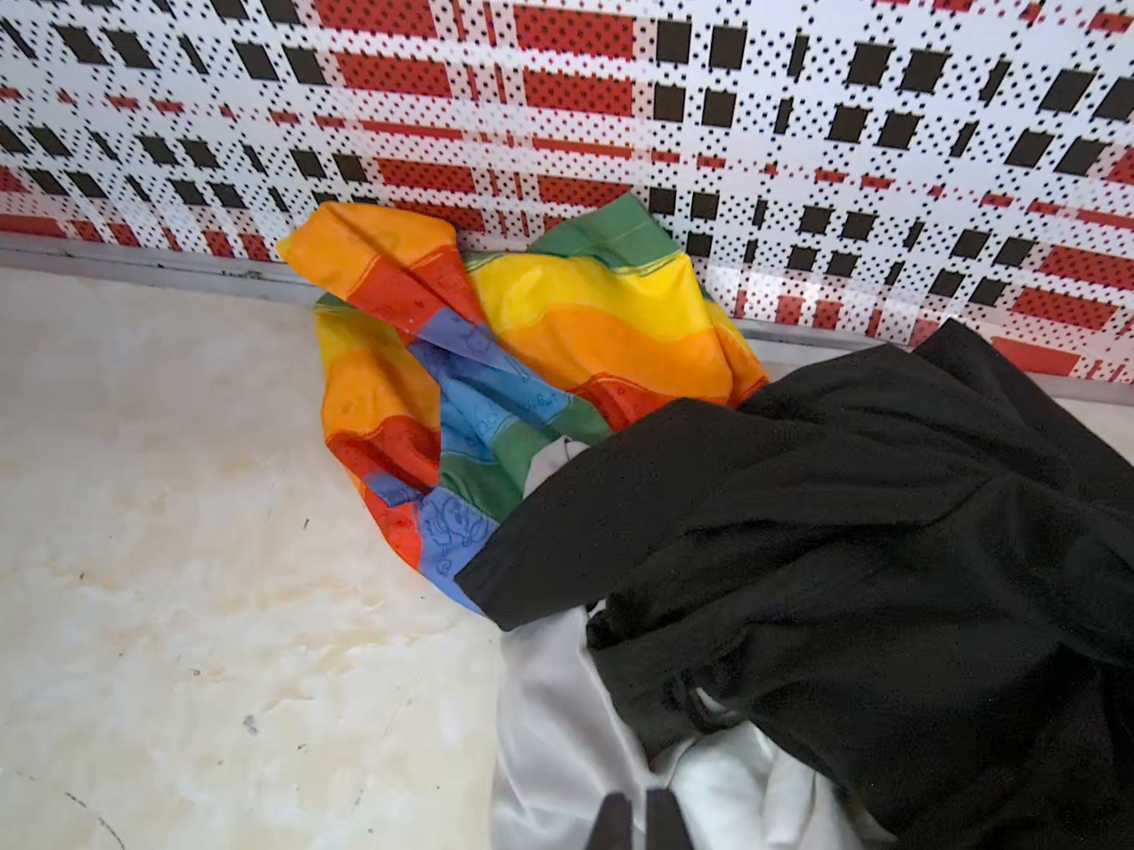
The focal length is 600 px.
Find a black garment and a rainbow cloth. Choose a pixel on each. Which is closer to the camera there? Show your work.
Black garment: at (879, 553), depth ~ 22.2 cm
Rainbow cloth: at (487, 356), depth ~ 39.7 cm
Compare the depths: 22.2 < 39.7
Answer: black garment
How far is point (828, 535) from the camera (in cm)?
23.0
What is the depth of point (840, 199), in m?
0.408
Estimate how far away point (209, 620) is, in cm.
35.2
